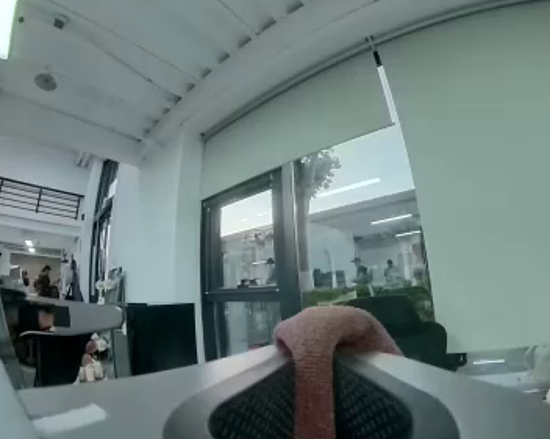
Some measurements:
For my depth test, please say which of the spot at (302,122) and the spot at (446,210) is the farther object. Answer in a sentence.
Seen from the camera, of the spot at (302,122) and the spot at (446,210) the further one is the spot at (302,122).
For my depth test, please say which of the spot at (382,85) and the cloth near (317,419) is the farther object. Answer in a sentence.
Seen from the camera, of the spot at (382,85) and the cloth near (317,419) the further one is the spot at (382,85).
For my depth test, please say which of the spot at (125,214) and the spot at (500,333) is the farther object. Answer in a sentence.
Seen from the camera, of the spot at (125,214) and the spot at (500,333) the further one is the spot at (125,214).
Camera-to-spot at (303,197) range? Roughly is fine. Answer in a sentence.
The distance from the camera to the spot at (303,197) is 5 feet.
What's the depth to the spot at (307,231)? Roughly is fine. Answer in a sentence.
The spot at (307,231) sits 5 feet from the camera.
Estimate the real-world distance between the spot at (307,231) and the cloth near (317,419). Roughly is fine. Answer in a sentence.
In the real scene, the spot at (307,231) and the cloth near (317,419) are separated by 5 feet, point to point.
